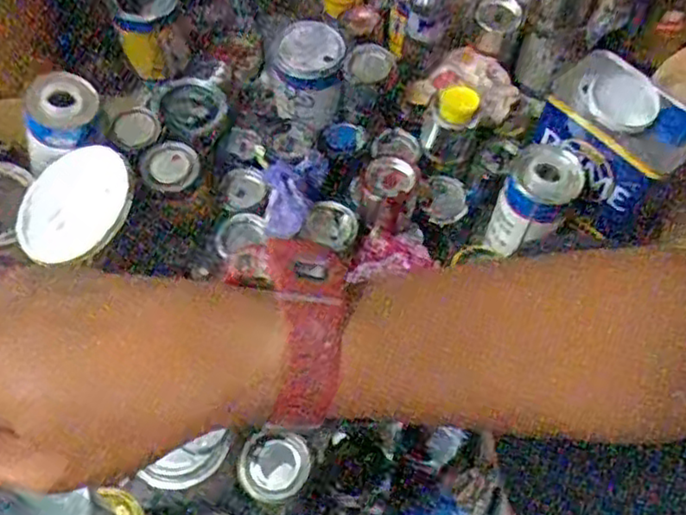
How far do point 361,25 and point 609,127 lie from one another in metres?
0.493

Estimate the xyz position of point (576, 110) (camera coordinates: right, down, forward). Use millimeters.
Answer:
(256, -161, 752)

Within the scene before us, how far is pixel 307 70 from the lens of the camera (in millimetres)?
910

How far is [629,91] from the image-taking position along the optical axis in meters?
0.731

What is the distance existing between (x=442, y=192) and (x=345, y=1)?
381 millimetres

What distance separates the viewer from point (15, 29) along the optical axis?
84.9 centimetres

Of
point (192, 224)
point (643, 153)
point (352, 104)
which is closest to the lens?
point (643, 153)

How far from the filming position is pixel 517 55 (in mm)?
1023

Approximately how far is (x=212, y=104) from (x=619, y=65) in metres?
0.511

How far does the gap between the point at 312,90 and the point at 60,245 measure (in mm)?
384

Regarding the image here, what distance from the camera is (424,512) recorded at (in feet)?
2.512

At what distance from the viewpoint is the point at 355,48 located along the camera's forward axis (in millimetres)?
914

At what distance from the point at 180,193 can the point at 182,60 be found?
0.866 ft

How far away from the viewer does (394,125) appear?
3.073 ft

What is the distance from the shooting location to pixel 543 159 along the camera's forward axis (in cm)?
77.4

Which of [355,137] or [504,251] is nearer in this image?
[504,251]

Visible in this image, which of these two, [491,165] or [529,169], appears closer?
[529,169]

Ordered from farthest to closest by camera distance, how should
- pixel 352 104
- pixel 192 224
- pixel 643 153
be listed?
pixel 352 104, pixel 192 224, pixel 643 153

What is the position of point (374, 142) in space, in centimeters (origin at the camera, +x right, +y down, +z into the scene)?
(4.1, -15.1, 90.0)

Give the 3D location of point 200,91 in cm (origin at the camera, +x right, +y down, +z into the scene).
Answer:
(-19.4, -22.5, 92.8)

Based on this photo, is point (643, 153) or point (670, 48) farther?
point (670, 48)

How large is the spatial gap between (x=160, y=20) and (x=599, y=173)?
2.108 ft

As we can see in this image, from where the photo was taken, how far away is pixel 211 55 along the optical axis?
99.9 centimetres
